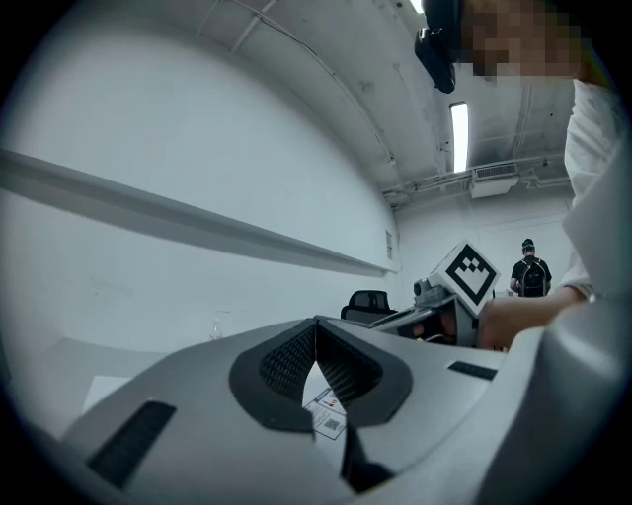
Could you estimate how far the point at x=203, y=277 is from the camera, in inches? 27.1 inches
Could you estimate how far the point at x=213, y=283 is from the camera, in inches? 28.5 inches
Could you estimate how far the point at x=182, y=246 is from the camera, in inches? 24.6 inches
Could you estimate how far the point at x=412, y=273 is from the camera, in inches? 108.9 inches
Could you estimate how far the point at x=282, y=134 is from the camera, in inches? 40.6 inches
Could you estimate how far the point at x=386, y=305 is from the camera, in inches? 39.8 inches
